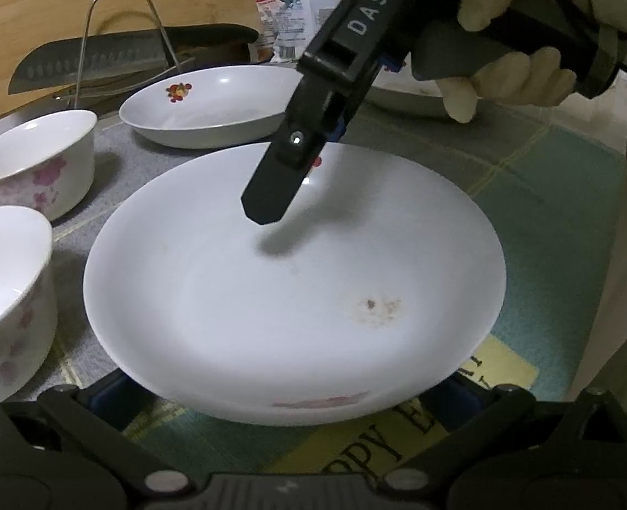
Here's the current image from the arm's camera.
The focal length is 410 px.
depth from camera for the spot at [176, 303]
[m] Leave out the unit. 0.165
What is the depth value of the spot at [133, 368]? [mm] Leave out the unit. 110
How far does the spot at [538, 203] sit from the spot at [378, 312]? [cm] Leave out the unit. 16.1
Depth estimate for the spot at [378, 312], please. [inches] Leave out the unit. 6.8
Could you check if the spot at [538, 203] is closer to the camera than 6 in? no
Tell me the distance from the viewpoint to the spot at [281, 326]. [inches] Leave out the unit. 6.4
